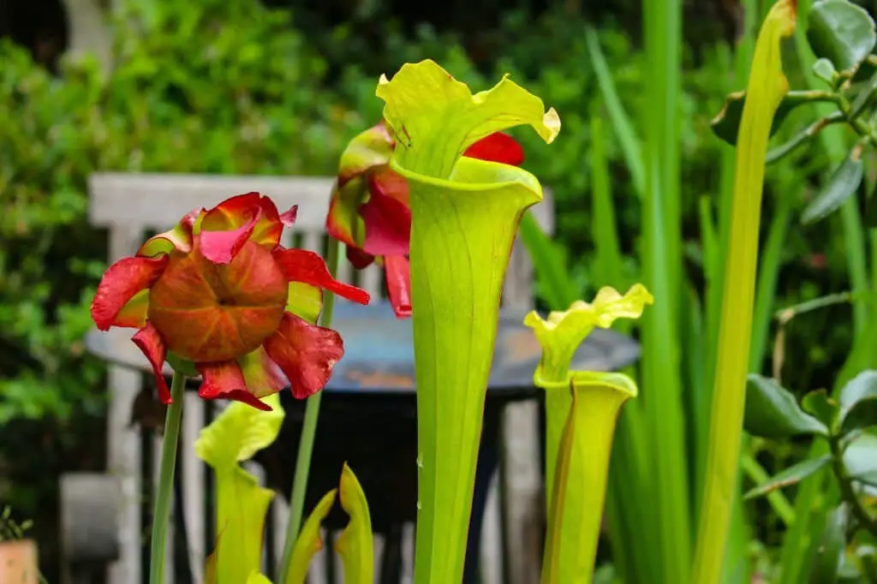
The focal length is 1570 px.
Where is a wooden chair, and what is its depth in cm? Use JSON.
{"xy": [134, 450], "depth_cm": 152.1}
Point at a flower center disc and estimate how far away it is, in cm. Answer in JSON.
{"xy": [218, 304], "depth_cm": 48.0}
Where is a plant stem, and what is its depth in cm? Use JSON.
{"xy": [306, 435], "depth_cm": 57.9}
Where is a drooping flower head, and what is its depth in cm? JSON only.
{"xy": [228, 303], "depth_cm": 48.0}
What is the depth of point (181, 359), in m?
0.491
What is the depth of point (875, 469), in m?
0.631
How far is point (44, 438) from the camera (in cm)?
189.5
